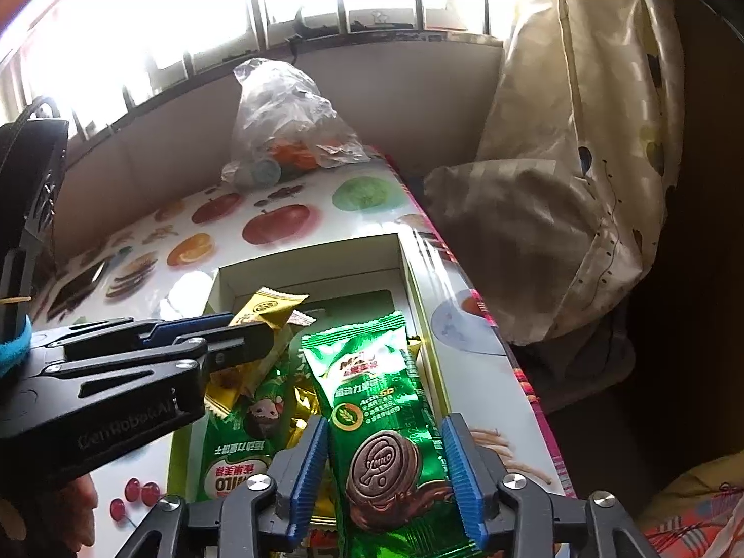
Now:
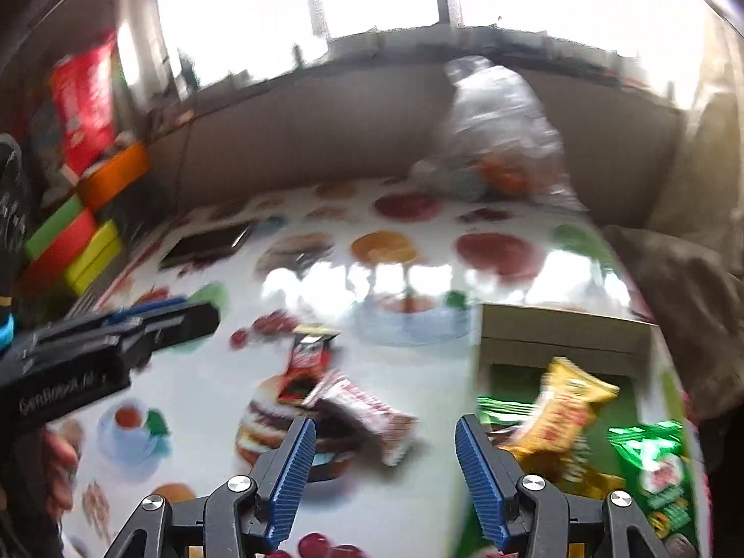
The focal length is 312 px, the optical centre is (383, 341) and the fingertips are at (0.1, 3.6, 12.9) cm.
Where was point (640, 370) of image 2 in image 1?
[401, 281]
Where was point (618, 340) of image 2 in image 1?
[367, 259]
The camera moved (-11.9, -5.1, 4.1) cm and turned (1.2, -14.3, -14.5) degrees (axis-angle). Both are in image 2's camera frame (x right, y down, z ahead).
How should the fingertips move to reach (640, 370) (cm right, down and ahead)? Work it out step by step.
Same point in image 1: (401, 281)
Lens distortion: too large to triangulate
Depth by eye ≈ 18.1 cm
Right of the camera ≈ 20.1 cm
Down from the camera ≈ 2.3 cm
Offset = (right, down, depth) − fingertips = (20.1, 2.3, 18.1) − (0.1, 3.6, 12.9) = (20.0, -1.3, 5.2) cm
Between the fingers? no
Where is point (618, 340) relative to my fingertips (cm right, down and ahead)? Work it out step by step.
Same point in image 1: (367, 259)
Lens distortion: too large to triangulate
Depth by eye ≈ 18.9 cm
Right of the camera ≈ 18.0 cm
Down from the camera ≈ -0.1 cm
Offset = (right, down, depth) − fingertips = (18.0, -0.1, 18.9) − (0.1, 3.6, 12.9) = (17.9, -3.7, 6.0) cm
Between the fingers? no
